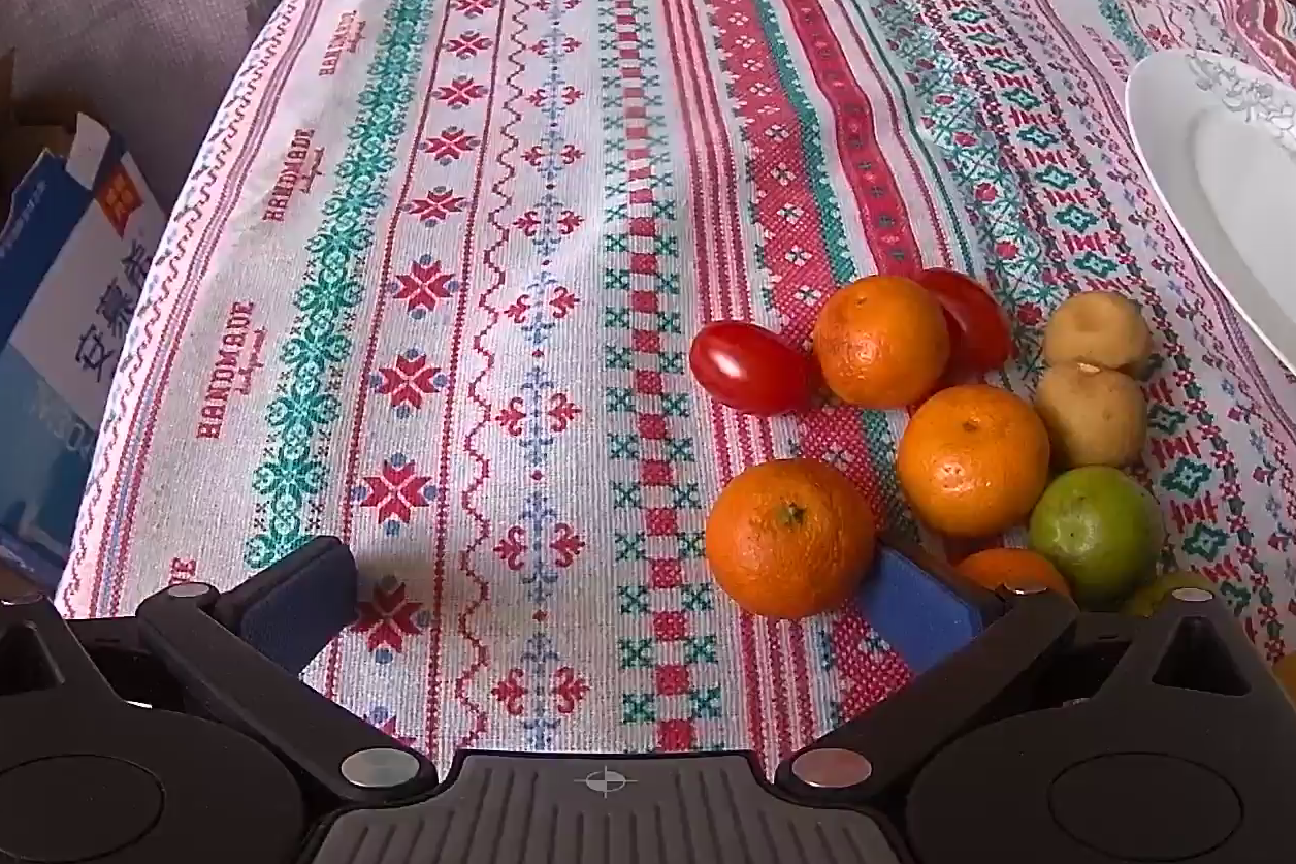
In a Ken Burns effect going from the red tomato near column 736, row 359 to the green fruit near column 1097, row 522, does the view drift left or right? right
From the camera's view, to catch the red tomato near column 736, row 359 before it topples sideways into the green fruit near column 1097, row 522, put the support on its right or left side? right
